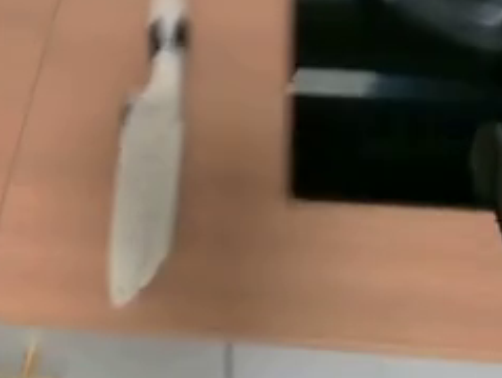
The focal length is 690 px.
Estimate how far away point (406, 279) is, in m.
0.384
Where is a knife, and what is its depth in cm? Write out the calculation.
Position in the image: (152, 125)
Edge pixels: (121, 139), (182, 145)
Size in pixels = √((182 − 121)² + (145 − 139)²) = 61 px
Actual size ≈ 3.9 cm
Distance from the camera = focal length × actual size / size in pixels = 690 × 3.9 / 61 = 44.1 cm
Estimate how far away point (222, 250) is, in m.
0.403
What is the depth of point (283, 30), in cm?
48.5
